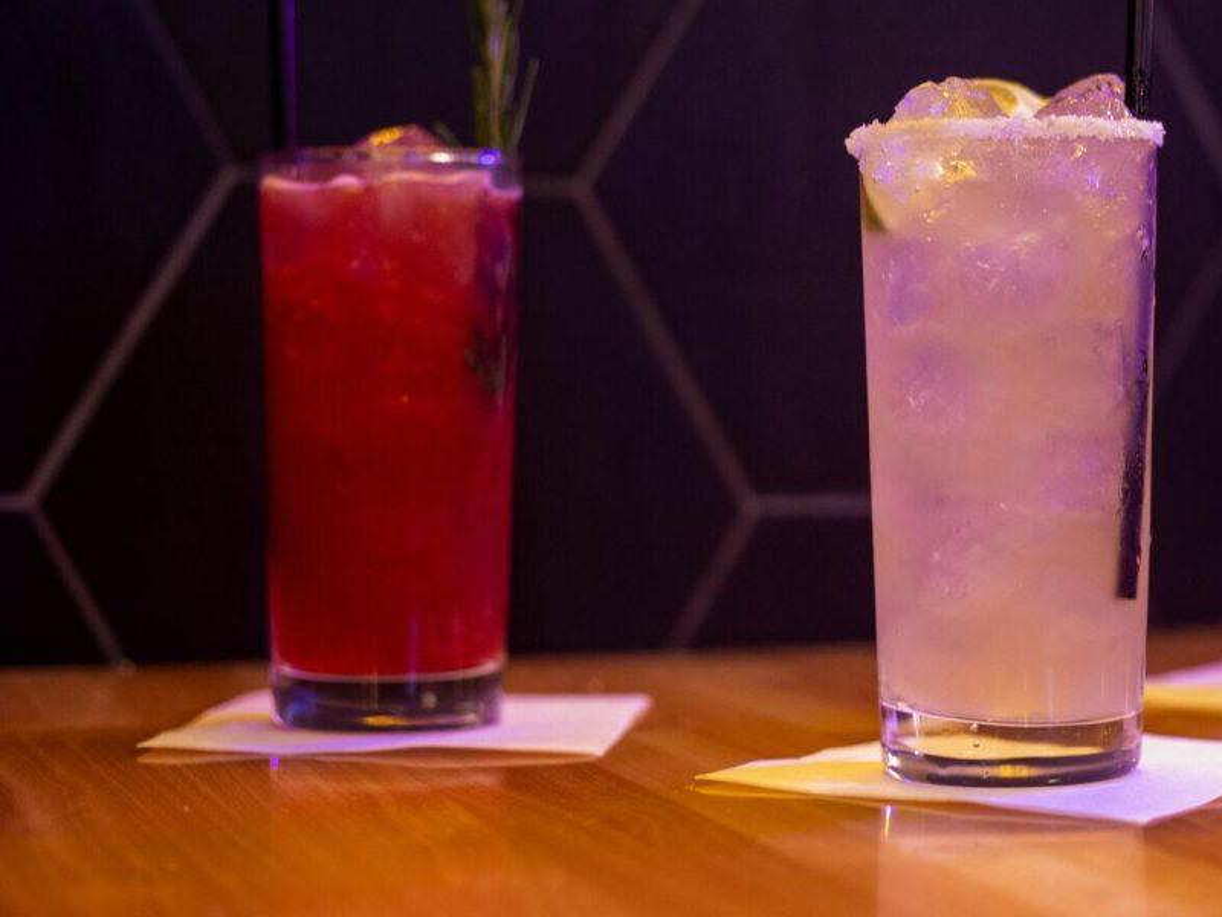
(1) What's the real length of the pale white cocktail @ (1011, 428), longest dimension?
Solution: about 15.9cm
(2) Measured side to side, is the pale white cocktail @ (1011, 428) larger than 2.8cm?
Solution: yes
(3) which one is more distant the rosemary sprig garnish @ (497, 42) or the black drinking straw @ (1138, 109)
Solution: the rosemary sprig garnish
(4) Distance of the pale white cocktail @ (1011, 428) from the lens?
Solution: about 68.5cm
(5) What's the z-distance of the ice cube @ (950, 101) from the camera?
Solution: about 70.1cm
